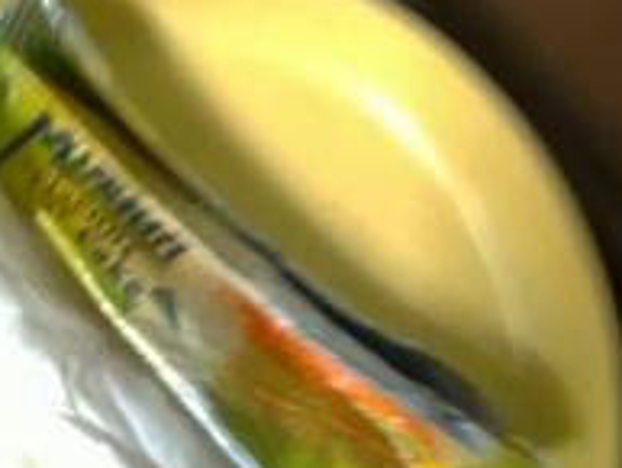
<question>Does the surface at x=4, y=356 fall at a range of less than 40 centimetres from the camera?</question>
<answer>Yes.</answer>
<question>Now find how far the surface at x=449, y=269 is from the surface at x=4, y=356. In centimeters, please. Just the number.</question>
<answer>8.7</answer>
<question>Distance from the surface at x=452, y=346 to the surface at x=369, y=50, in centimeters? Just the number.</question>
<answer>5.9</answer>
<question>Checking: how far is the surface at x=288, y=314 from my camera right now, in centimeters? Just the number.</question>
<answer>20.2</answer>
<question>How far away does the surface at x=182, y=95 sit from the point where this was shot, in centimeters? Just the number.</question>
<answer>21.0</answer>
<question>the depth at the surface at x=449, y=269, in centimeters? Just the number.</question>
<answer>20.7</answer>
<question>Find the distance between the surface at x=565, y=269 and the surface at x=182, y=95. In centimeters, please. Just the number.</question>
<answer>8.1</answer>
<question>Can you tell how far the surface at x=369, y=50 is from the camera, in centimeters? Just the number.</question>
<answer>20.9</answer>
